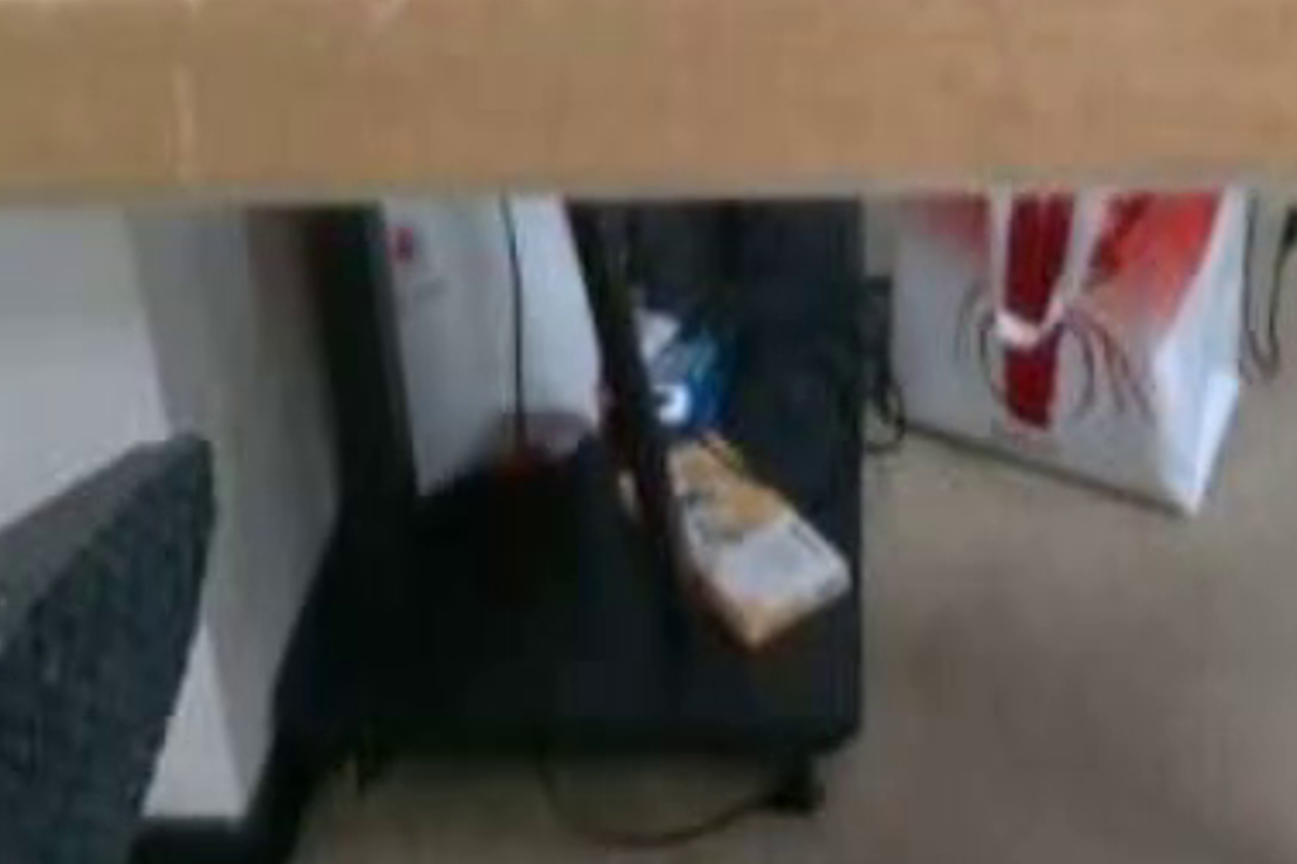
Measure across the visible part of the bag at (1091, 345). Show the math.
True size ≈ 28.9 cm
Endpoints: (896, 336), (1236, 352)
Size in the image = √((1236 - 896)² + (352 - 336)²) = 340 px
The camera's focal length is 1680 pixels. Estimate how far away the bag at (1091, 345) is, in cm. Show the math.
Depth = focal length · true size / size in the image = 1680 · 28.9 / 340 = 142.8 cm
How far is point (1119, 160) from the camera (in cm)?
19.0
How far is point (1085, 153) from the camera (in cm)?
19.0
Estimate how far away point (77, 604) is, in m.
0.094
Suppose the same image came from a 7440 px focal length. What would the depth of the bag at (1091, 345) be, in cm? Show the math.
Depth = focal length · true size / size in the image = 7440 · 28.9 / 340 = 632.4 cm
